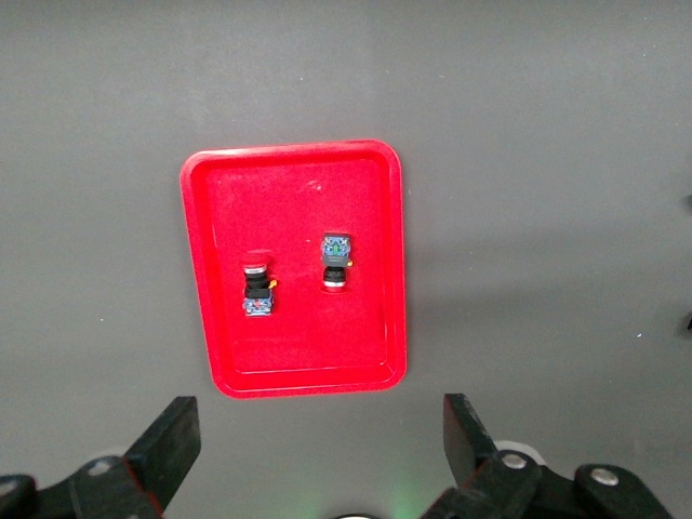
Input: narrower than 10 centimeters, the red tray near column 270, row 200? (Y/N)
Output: N.
